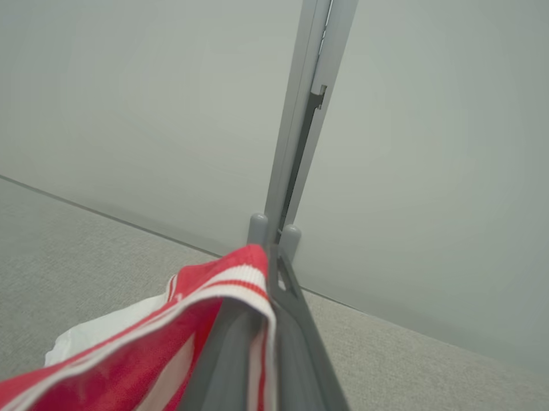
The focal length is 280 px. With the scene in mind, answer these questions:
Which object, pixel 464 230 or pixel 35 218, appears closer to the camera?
pixel 35 218

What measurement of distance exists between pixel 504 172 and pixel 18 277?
0.574 m

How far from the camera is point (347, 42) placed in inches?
15.88

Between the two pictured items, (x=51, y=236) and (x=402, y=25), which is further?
(x=402, y=25)

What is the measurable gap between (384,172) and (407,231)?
0.382 feet

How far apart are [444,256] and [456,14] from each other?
1.159 ft

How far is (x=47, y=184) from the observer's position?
0.756 meters

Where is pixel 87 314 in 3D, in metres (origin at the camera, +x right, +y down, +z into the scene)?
(-0.141, 0.082, 0.197)

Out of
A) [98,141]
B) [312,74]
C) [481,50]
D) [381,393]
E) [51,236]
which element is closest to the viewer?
[381,393]

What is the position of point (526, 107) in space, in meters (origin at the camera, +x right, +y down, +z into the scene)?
(0.313, -0.122, 0.366)

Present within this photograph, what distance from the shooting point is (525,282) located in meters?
0.463

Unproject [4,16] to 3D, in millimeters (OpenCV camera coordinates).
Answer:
(-540, -382, 536)

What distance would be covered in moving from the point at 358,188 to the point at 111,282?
395mm

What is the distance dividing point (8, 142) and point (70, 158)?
22.4 cm

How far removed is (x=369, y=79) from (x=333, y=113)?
6.5 centimetres

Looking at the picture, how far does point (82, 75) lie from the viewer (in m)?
0.551

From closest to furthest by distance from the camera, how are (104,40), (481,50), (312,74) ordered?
(481,50) < (312,74) < (104,40)

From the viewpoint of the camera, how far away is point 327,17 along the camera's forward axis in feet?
1.311

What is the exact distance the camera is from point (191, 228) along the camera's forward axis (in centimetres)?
66.9

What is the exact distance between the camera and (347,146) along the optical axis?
46.5cm

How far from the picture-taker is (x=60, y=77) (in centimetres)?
56.9

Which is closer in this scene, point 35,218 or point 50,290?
point 50,290

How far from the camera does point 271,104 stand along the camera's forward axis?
474mm
